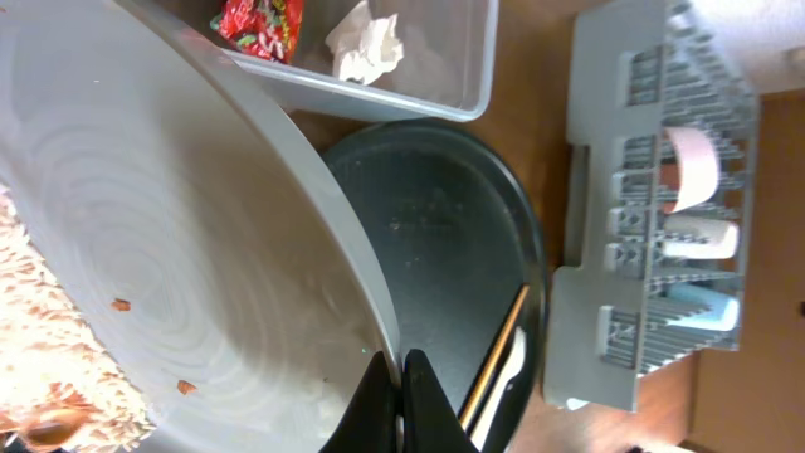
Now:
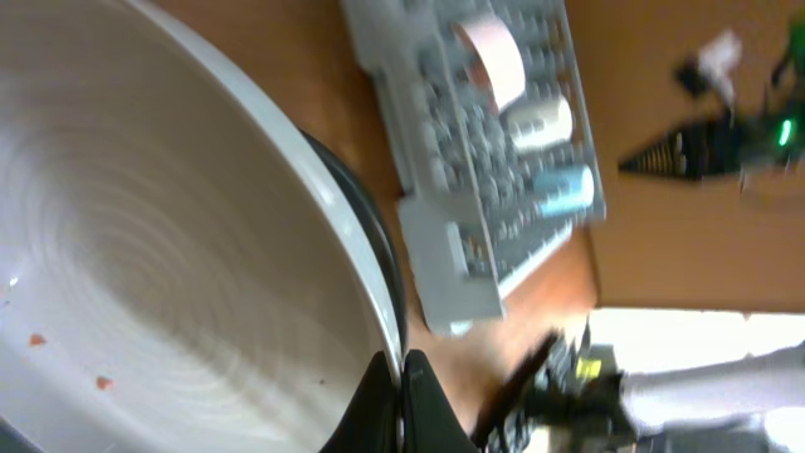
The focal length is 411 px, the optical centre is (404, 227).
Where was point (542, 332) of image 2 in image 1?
[628, 443]
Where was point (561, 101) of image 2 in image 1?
[730, 227]
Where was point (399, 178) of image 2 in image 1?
[564, 245]
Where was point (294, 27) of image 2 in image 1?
[532, 92]
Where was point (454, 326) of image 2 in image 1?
[571, 403]
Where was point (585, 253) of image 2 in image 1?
[689, 380]
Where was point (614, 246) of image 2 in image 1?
[724, 385]
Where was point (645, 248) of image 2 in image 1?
[763, 402]
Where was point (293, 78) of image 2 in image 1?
[518, 134]
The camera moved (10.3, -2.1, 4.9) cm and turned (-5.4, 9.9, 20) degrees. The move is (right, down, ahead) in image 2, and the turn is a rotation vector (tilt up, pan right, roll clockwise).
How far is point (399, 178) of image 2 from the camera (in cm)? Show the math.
Match in image 1: (564, 245)
Lens distortion: small
Corrected for the turn = (564, 245) rotated by (5.4, -9.9, -20) degrees = (479, 165)
Parallax in x = 479 - 399 = 80 px
Pixels from centre = 479 - 404 = 75 px
Depth = (focal length * move right - pixels from centre * move ahead) / parallax = (411 * 10.3 - 75 * 4.9) / 80 = (4233.3 - 367.5) / 80 = 3865.8 / 80 = 48.3 cm
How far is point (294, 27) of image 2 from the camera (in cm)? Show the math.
Match in image 1: (532, 92)
Lens distortion: small
Corrected for the turn = (532, 92) rotated by (5.4, -9.9, -20) degrees = (402, 28)
Parallax in x = 402 - 294 = 108 px
Pixels from centre = 402 - 404 = -2 px
Depth = (focal length * move right - pixels from centre * move ahead) / parallax = (411 * 10.3 - (-2) * 4.9) / 108 = (4233.3 - (-9.8)) / 108 = 4243.1 / 108 = 39.3 cm
